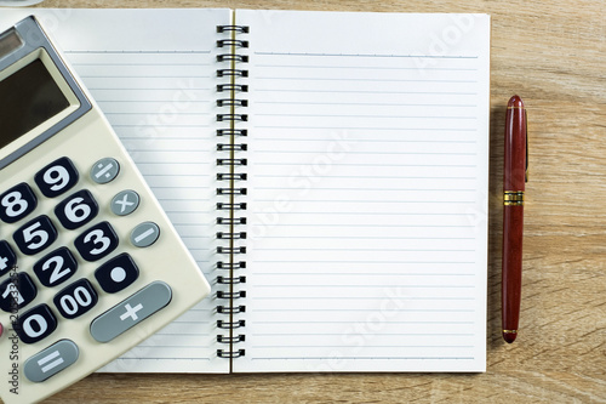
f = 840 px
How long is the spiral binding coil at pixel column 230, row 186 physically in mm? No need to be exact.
189

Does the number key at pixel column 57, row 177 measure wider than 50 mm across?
No.

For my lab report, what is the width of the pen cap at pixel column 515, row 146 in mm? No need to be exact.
11

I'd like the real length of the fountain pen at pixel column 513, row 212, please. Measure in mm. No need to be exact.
140

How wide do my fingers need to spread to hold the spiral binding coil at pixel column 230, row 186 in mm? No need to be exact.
15

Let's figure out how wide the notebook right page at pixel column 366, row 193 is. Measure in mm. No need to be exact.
138

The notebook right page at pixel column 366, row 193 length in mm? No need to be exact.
205

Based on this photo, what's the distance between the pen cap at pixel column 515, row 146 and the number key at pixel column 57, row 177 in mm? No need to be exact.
253

